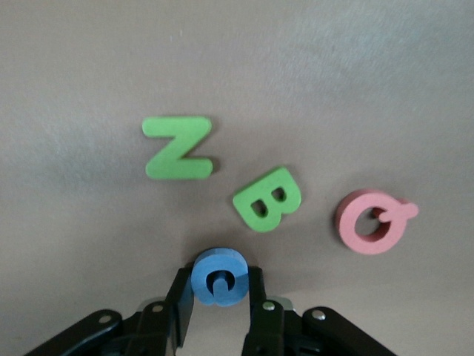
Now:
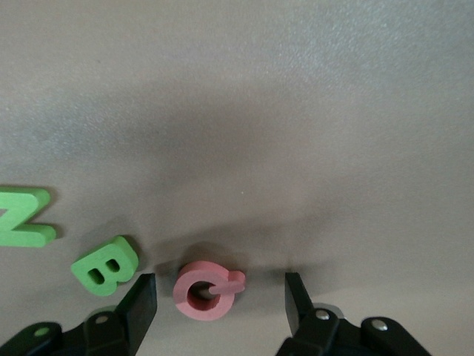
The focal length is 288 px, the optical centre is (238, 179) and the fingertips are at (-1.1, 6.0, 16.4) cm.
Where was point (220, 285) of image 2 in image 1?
[392, 210]
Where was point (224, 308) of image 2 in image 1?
[395, 238]
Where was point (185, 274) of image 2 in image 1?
[354, 200]
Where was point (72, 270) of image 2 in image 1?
[235, 203]
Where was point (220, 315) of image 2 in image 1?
[389, 246]
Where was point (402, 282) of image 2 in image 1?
out of view
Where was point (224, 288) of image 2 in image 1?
[396, 214]
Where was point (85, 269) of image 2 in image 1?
[248, 201]
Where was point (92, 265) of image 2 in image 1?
[256, 195]
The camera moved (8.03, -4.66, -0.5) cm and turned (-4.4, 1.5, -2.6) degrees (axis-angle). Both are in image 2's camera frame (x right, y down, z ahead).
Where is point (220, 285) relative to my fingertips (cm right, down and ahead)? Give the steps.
Match in image 1: (392, 210)
Lens distortion: small
Without the rotation = (392, 210) rotated by (4.4, -1.5, 2.6) degrees = (381, 194)
Parallax in x = 381 - 220 = 161 px
Pixels from centre = 381 - 238 = 143 px
Depth = (focal length × move right - pixels from centre × move ahead) / parallax = (288 × 8.03 - 143 × (-0.5)) / 161 = (2312.64 - (-71.5)) / 161 = 2384.14 / 161 = 14.8 cm
Right of the camera = (x - centre x) × depth / focal length = (220 - 238) × 14.8 / 288 = -0.9 cm
Down from the camera = (y - centre y) × depth / focal length = (285 - 179) × 14.8 / 288 = 5.4 cm
Offset = (right, down, depth) - fingertips = (-0.9, 5.4, 14.8) - (-1.1, 6.0, 16.4) = (0.2, -0.6, -1.6) cm
Between the fingers? yes
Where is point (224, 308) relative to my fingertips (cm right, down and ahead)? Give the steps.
Match in image 1: (395, 238)
Lens distortion: small
Without the rotation = (395, 238) rotated by (4.4, -1.5, 2.6) degrees = (381, 221)
Parallax in x = 381 - 224 = 157 px
Pixels from centre = 381 - 238 = 143 px
Depth = (focal length × move right - pixels from centre × move ahead) / parallax = (288 × 8.03 - 143 × (-0.5)) / 157 = (2312.64 - (-71.5)) / 157 = 2384.14 / 157 = 15.2 cm
Right of the camera = (x - centre x) × depth / focal length = (224 - 238) × 15.2 / 288 = -0.7 cm
Down from the camera = (y - centre y) × depth / focal length = (308 - 179) × 15.2 / 288 = 6.8 cm
Offset = (right, down, depth) - fingertips = (-0.7, 6.8, 15.2) - (-1.1, 6.0, 16.4) = (0.4, 0.8, -1.2) cm
Between the fingers? yes
